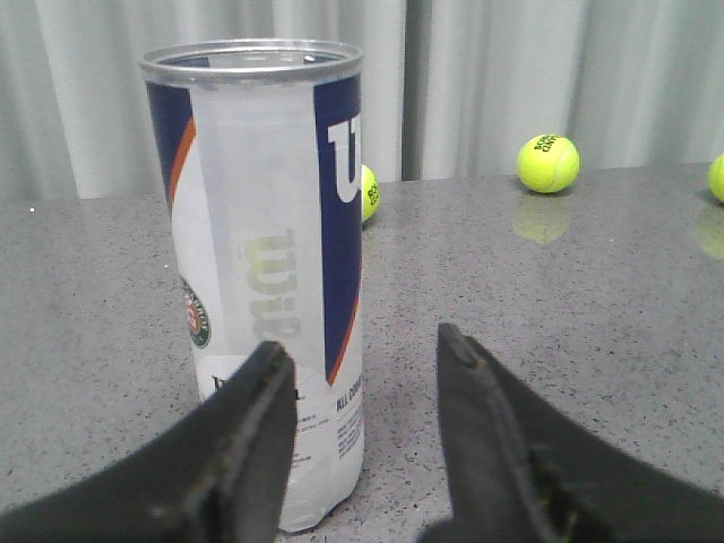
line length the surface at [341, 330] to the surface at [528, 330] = 22.4 centimeters
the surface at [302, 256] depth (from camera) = 19.5 centimeters
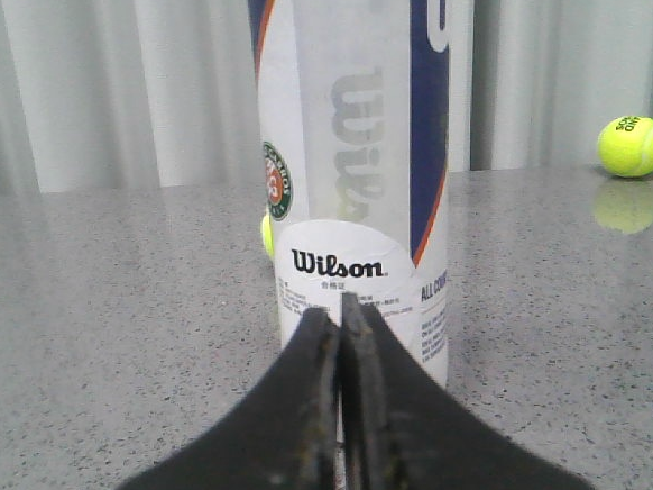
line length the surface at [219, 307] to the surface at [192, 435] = 12.1 centimeters
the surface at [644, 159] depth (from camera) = 55.7 centimeters
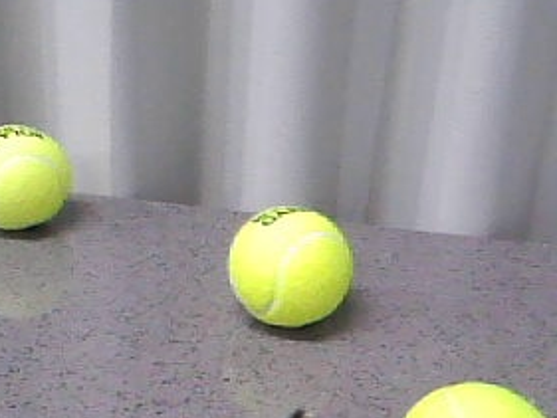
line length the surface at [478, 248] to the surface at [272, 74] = 17.9 centimeters
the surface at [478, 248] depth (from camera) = 65.0 centimeters
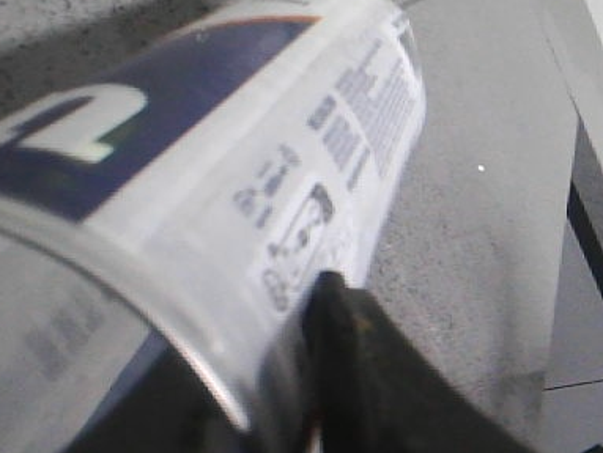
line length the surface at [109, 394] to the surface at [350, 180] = 5.9 centimeters
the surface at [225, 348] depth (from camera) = 9.2 centimeters
